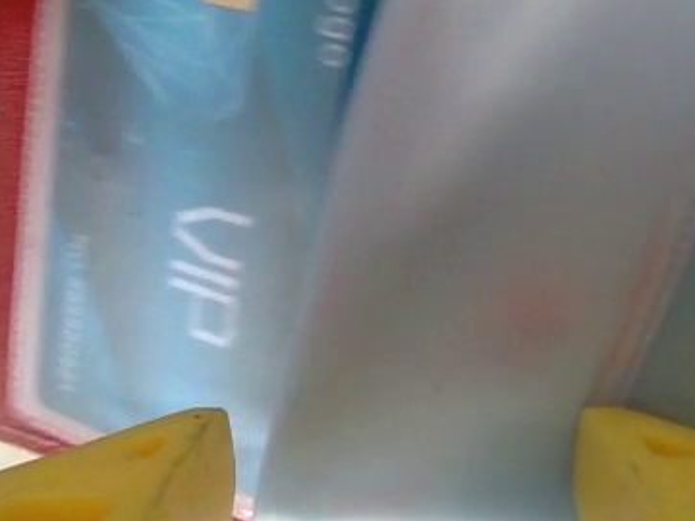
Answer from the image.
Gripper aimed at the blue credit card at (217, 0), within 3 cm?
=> No.
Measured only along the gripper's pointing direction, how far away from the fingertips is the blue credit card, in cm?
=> 3.5 cm.
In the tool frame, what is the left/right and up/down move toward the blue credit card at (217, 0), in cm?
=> 2.6 cm to the left and 4.7 cm up.
